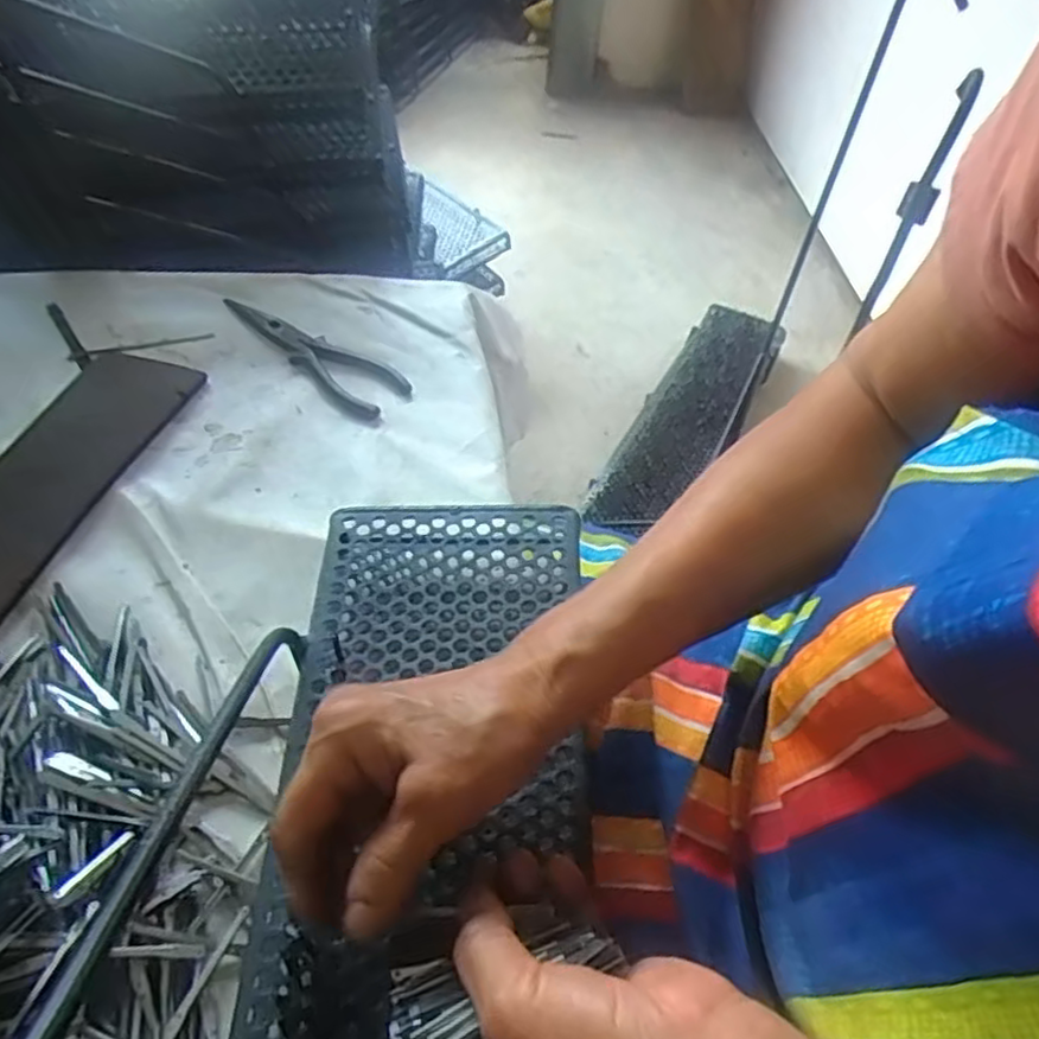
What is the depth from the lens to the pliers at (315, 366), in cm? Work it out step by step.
Edges: (223, 302), (411, 396)
Actual size across the view ≈ 17.3 cm
Size in the image = √((411 - 223)² + (396 - 302)²) = 210 px
Focal length ≈ 800 px
Distance from the camera = focal length · actual size / size in the image = 800 · 17.3 / 210 = 65.9 cm
